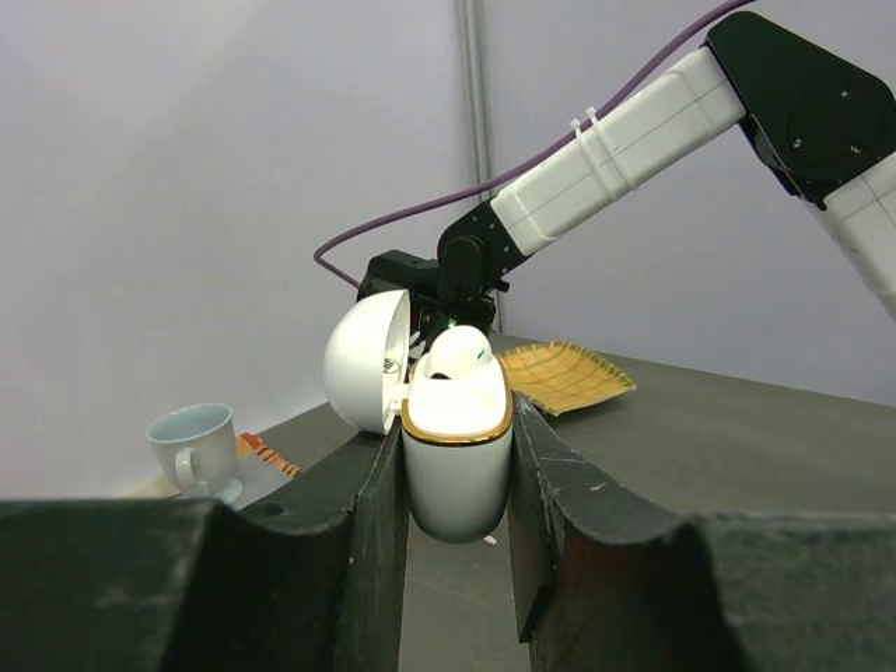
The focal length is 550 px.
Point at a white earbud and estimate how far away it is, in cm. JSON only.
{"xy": [462, 350], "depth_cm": 12.6}
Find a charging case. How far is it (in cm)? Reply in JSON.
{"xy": [455, 420], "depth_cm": 10.8}
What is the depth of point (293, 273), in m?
0.787
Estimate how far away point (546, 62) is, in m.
0.878
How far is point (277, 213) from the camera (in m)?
0.755
